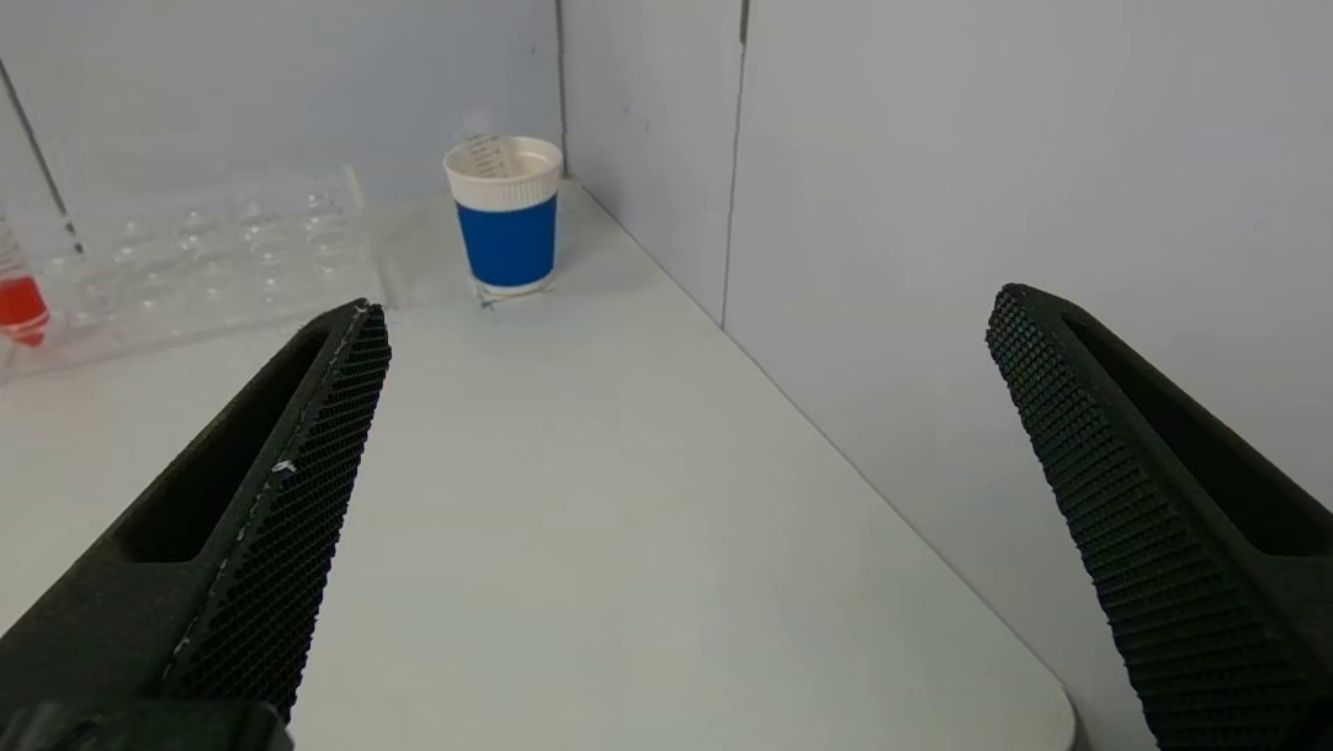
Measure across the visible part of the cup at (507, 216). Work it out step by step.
Actual size ≈ 6.4 cm
Edges: (459, 223), (554, 210)
Apparent size = √((554 − 459)² + (223 − 210)²) = 96 px
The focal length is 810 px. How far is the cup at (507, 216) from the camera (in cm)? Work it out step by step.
Depth = focal length × actual size / apparent size = 810 × 6.4 / 96 = 54.0 cm
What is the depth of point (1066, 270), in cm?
26.5
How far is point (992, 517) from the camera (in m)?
0.327
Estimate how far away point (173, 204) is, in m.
0.622
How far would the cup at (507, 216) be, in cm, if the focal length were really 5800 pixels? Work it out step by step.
Depth = focal length × actual size / apparent size = 5800 × 6.4 / 96 = 386.7 cm
